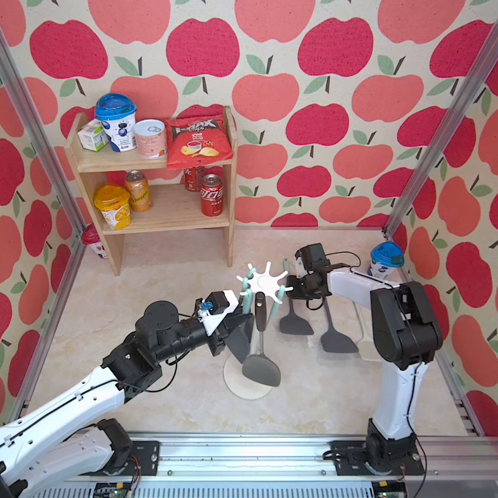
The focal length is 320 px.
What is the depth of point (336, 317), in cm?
99.2
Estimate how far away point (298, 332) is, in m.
0.923
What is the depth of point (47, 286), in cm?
105.5
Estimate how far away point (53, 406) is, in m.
0.471
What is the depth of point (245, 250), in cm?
116.7
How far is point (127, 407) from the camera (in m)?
0.838
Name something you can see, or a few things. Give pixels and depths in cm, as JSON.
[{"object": "grey spatula mint handle", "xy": [332, 341], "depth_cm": 92.5}, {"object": "yellow mango cup", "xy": [116, 212], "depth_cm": 88.4}, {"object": "red white cup behind shelf", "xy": [90, 237], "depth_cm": 107.0}]
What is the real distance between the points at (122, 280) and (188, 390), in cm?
43.2
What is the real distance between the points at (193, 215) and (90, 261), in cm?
43.4
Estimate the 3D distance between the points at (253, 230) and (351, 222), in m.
0.382
